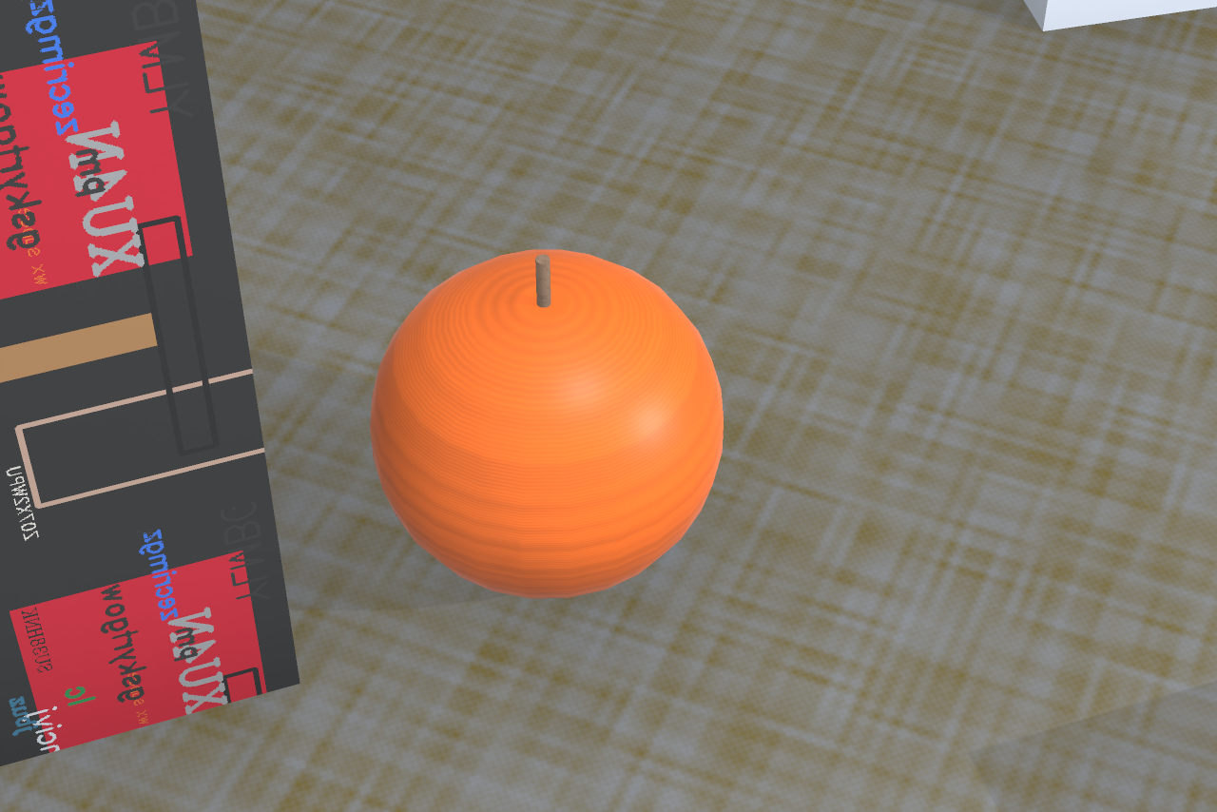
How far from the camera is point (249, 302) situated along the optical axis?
0.493 m

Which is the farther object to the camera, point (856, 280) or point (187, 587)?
point (856, 280)

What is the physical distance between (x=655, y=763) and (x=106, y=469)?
110 mm

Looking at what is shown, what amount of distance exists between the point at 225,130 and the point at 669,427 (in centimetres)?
17.9

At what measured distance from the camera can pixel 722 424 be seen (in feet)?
1.375

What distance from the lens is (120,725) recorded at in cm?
41.0

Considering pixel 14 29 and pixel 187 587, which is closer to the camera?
pixel 14 29

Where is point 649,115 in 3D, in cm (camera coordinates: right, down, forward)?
(1.0, -6.8, 53.9)

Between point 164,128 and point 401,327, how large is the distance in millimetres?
99

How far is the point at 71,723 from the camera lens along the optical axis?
40.5cm

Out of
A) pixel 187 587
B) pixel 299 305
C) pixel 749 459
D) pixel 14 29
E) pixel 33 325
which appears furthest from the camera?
pixel 299 305

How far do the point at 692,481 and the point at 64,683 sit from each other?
4.50 inches

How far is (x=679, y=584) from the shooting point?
437 mm

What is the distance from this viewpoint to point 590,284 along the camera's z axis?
0.409 metres

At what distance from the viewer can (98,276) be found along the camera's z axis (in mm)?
341

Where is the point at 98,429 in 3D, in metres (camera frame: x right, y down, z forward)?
(-0.080, 0.004, 0.361)

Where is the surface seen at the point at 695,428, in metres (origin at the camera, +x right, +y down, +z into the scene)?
(0.015, 0.004, 0.407)

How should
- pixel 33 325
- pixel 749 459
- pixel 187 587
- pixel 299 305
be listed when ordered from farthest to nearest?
pixel 299 305, pixel 749 459, pixel 187 587, pixel 33 325

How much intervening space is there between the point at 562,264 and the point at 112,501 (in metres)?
0.092

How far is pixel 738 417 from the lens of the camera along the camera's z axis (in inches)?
18.44

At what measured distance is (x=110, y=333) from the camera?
34.9 cm

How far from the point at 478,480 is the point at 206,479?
0.048 metres

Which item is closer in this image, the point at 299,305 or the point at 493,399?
the point at 493,399
